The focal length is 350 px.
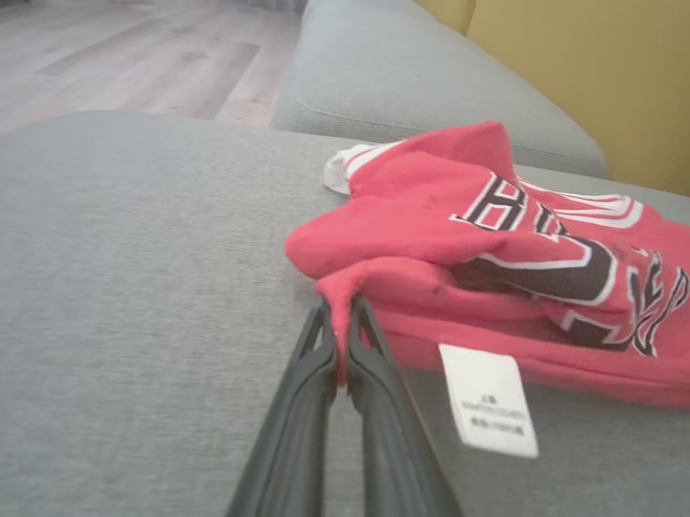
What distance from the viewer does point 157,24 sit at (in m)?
2.08

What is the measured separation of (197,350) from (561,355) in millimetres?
146

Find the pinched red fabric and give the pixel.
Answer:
(341, 286)

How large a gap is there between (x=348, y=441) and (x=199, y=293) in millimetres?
99

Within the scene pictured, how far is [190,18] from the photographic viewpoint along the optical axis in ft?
7.56

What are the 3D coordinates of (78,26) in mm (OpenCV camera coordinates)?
(-1396, -1220, 1800)

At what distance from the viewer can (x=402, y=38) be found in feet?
2.74

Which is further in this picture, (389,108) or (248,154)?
(389,108)

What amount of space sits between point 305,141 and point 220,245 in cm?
17.7

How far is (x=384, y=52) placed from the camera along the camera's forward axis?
2.345 ft

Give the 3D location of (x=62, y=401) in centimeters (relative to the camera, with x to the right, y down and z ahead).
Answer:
(-10.8, 5.4, 12.7)

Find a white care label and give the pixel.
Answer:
(489, 399)

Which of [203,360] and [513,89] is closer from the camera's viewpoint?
[203,360]

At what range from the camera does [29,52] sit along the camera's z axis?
1.44m

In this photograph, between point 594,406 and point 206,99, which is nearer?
point 594,406

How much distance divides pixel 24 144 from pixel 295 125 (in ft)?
1.10

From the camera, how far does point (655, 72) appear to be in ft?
1.87

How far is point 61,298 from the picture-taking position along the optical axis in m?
0.16

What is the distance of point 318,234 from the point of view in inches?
6.60
